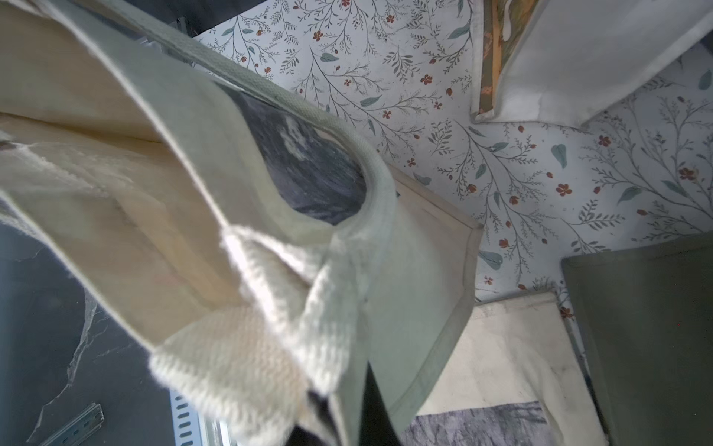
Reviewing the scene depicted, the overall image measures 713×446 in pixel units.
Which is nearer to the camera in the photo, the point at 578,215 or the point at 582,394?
the point at 582,394

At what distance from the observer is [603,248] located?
0.30 meters

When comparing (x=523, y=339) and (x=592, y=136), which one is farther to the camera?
(x=592, y=136)

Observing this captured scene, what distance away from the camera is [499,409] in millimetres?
287

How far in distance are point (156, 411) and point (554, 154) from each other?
2.116ft

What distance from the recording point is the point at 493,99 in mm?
344

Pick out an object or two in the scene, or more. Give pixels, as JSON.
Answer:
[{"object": "woven handle", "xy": [383, 195]}]

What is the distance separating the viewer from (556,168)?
1.079 ft

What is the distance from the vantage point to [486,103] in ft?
1.16

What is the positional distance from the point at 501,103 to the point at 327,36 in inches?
12.09

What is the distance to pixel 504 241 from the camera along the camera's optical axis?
1.057 ft

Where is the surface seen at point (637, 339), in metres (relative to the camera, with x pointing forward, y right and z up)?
(0.278, 0.326, -0.125)

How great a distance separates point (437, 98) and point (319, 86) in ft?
0.63

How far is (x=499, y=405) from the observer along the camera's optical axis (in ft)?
0.94

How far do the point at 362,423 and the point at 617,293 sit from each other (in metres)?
0.39

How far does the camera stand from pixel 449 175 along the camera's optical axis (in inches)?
13.85

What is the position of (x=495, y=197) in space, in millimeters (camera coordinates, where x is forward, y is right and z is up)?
(335, 202, 27)

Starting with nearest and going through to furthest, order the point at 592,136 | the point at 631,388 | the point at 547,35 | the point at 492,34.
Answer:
the point at 547,35
the point at 631,388
the point at 592,136
the point at 492,34
